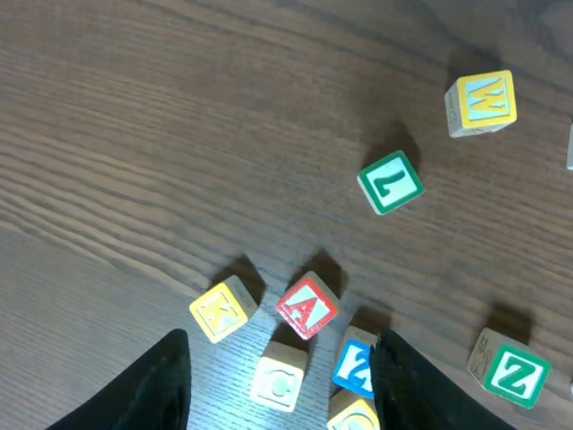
- Estimate how far from the lens the block at (509,369) is. No need to be exact. Don't use digits.
- twenty-two centimetres
- Measure the width of the yellow-faced cube at (281,368) from the image. No need to be exact. Don't use digits.
- three centimetres
- To grasp the wooden cube at (222,309), what opening width is needed? No need to be exact. Don't use digits.
- four centimetres
- Checking: how far is the wooden cube at (222,309) from my camera right now? No need to be exact. Don't use digits.
- twenty-five centimetres
- Tell me how far into the scene the yellow-faced cube at (281,368) sits, measured from the camera. No need to be exact. Don't use digits.
- twenty-four centimetres
